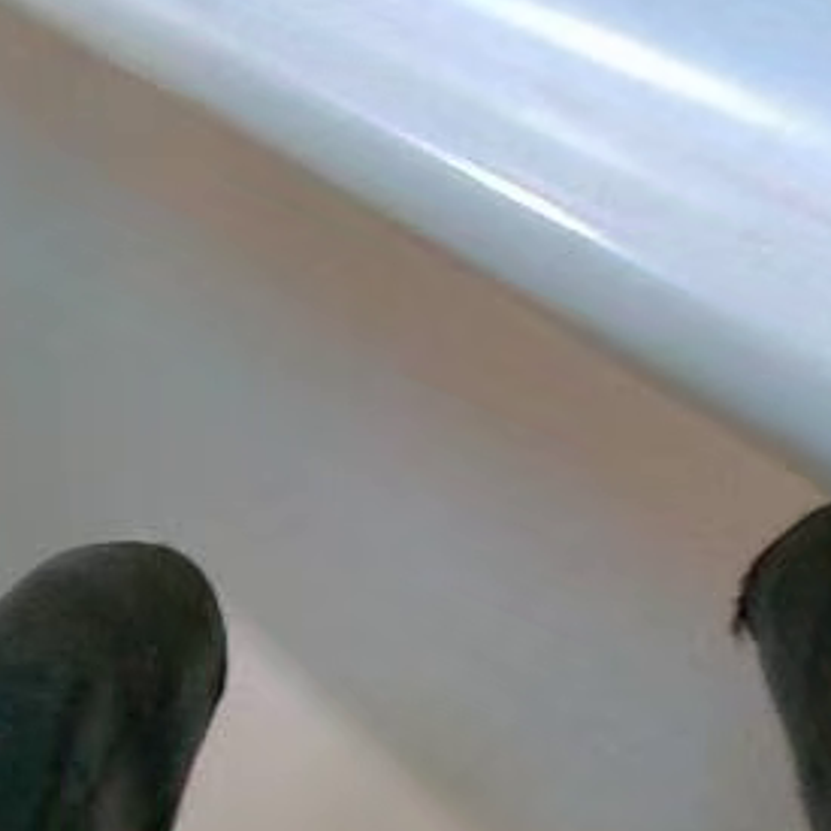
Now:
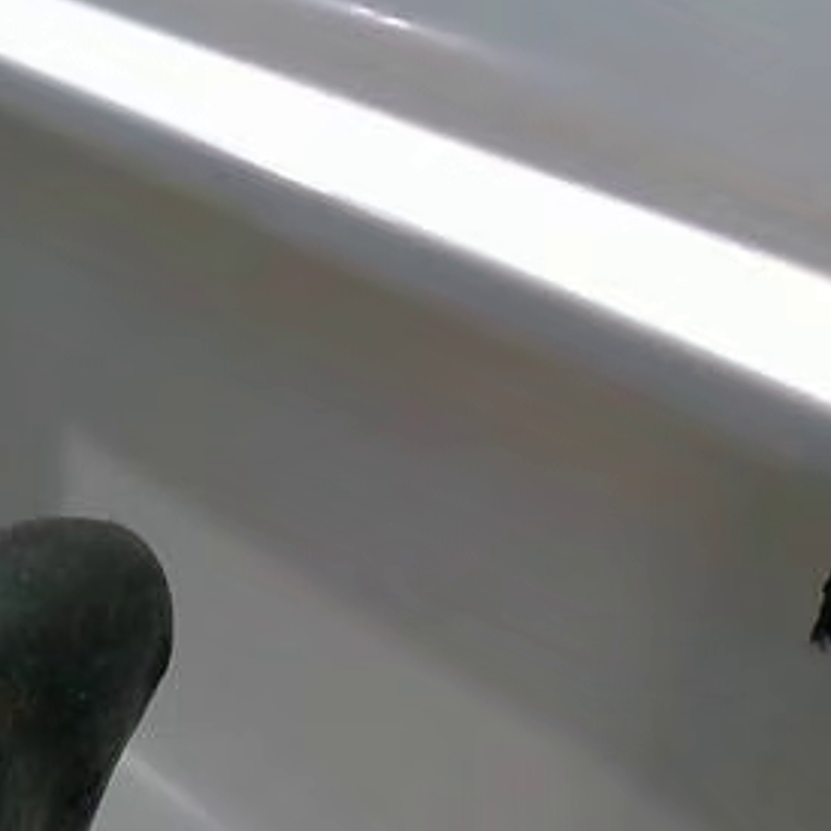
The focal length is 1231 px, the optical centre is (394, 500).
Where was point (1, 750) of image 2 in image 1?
on the gripper
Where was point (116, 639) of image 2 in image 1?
on the gripper
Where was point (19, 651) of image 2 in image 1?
on the gripper
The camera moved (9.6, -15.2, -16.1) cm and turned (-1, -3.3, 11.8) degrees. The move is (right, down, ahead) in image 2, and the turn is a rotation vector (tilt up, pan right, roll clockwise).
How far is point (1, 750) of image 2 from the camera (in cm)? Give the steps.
Same point in image 1: it moves with the camera, so can't triangulate
Depth by eye ≈ 7.3 cm
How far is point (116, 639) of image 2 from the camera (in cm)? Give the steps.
Same point in image 1: it moves with the camera, so can't triangulate
Depth by eye ≈ 9.2 cm
